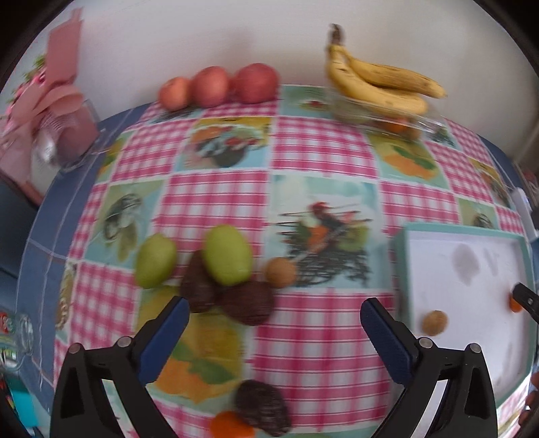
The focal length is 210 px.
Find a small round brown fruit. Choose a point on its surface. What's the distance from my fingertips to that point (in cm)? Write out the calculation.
Where the fingertips would meet: pixel (272, 291), depth ~ 13.1 cm
Small round brown fruit: pixel (279, 273), depth ~ 15.3 cm
Ahead = object depth - fingertip depth = 15.3 - 13.1 = 2.2 cm
Right of the fingertips ~ 0.5 cm
Down from the fingertips ~ -0.8 cm
Total distance = sqrt(ahead**2 + right**2 + down**2) = sqrt(2.2**2 + 0.5**2 + (-0.8)**2) = 2.4 cm
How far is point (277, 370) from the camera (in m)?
0.14
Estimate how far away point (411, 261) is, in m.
0.17
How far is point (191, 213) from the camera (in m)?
0.20
